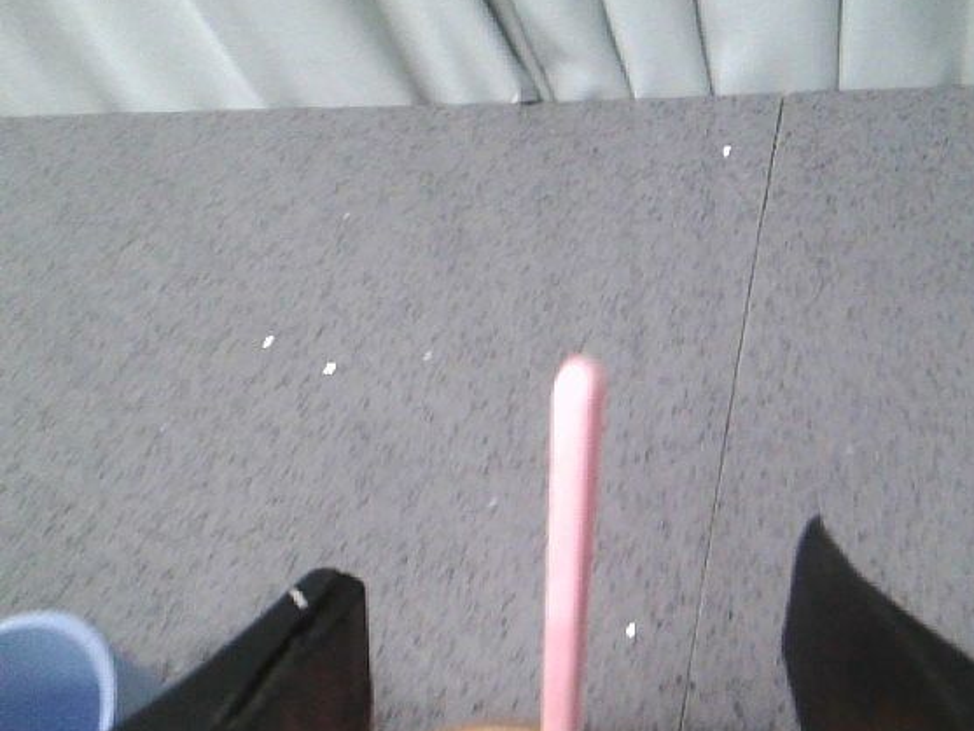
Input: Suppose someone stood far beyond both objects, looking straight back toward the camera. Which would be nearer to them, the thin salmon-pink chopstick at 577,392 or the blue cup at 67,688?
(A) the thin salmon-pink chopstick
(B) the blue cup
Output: B
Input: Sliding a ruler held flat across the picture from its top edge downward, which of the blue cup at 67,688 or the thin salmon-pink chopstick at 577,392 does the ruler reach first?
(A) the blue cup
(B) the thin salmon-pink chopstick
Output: B
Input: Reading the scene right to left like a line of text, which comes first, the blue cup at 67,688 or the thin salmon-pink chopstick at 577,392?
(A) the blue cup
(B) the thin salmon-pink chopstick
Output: B
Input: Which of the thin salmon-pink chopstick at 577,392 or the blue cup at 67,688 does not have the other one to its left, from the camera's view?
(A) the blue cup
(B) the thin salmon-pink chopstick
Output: A
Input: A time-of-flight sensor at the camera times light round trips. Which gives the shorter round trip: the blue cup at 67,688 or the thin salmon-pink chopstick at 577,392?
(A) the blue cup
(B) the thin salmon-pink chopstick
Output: B
